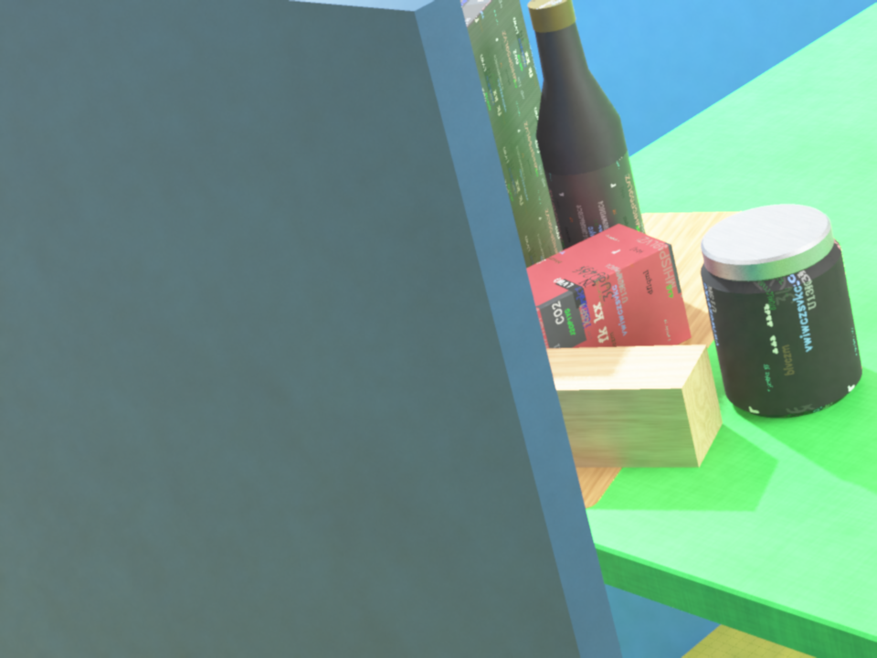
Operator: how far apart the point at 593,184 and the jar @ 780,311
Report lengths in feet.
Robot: About 0.7 ft, straight-line.
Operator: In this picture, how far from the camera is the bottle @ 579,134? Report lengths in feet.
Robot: Its depth is about 4.7 ft.
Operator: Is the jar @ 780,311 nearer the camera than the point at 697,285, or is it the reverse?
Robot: The jar @ 780,311 is closer.
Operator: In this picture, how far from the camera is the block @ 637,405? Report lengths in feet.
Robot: About 4.2 ft.
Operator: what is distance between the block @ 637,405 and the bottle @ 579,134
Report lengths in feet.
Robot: ~0.8 ft
